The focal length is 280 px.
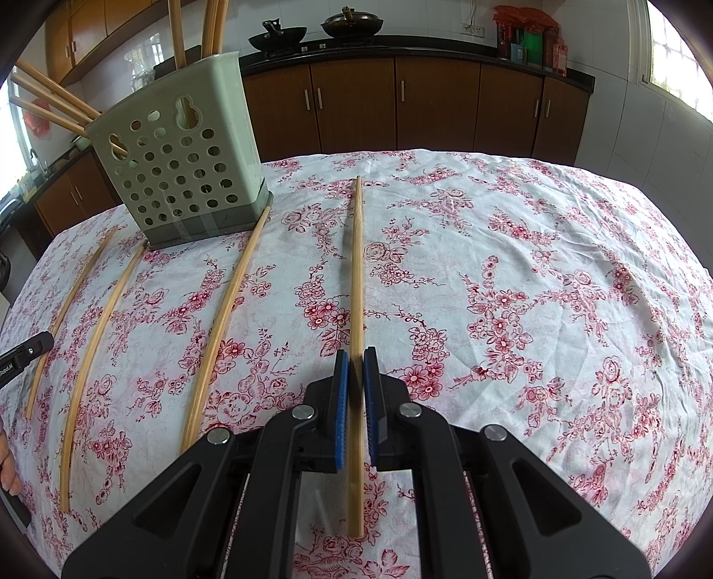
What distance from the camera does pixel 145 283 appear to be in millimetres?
174

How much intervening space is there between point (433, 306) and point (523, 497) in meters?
0.110

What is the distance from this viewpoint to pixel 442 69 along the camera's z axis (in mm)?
871

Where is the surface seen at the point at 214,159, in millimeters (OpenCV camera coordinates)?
(-97, -89, 155)

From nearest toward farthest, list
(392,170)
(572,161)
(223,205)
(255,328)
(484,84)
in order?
(255,328)
(223,205)
(392,170)
(484,84)
(572,161)

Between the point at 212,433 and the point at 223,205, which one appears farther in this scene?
the point at 223,205

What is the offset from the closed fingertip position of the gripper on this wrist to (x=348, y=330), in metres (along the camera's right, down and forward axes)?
(-0.005, -0.016, 0.008)

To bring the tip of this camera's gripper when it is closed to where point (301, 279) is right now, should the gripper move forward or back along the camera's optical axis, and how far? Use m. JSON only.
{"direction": "forward", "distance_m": 0.035}

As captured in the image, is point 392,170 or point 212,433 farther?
point 392,170

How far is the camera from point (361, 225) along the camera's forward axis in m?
0.191

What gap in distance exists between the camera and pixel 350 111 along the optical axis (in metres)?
1.047

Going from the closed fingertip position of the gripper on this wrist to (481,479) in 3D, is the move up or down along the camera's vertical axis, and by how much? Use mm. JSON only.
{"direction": "down", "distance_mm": 16}

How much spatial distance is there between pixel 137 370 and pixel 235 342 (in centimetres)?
7.5

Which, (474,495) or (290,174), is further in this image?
(290,174)

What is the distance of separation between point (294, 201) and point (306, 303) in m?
0.112

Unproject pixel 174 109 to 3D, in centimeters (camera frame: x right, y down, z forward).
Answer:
(-11.5, -11.4, 11.7)

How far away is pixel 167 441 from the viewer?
9.8 centimetres

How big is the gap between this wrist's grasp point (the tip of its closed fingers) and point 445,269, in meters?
0.079

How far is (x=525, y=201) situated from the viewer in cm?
21.3

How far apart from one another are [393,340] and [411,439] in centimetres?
6.5

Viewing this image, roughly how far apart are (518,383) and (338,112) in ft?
4.160

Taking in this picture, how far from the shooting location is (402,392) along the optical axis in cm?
9.1

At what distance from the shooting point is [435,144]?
3.840 feet

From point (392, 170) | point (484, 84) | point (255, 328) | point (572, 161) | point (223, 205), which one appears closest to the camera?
point (255, 328)

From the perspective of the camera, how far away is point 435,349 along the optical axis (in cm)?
12.7

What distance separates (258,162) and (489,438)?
9.02 inches

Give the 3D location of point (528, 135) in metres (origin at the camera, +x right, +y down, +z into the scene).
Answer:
(0.905, -0.805, 1.063)
